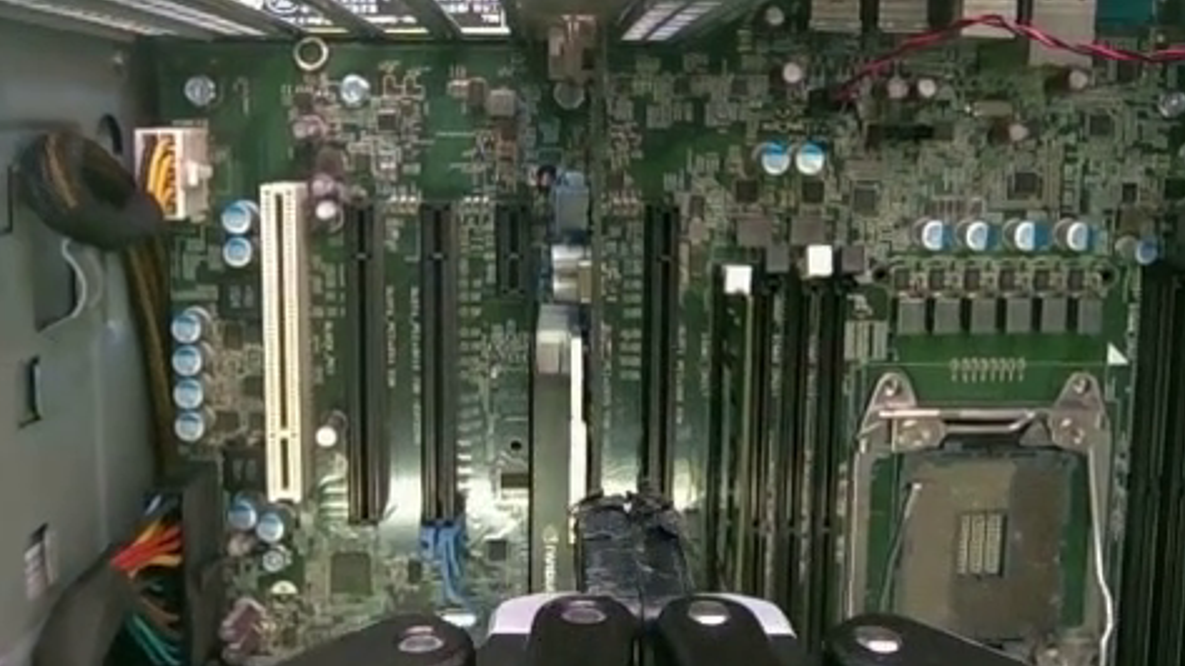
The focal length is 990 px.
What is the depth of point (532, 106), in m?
0.270
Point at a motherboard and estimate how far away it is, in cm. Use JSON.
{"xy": [795, 276], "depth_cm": 27.3}
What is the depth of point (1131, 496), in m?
0.288
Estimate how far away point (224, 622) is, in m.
0.275
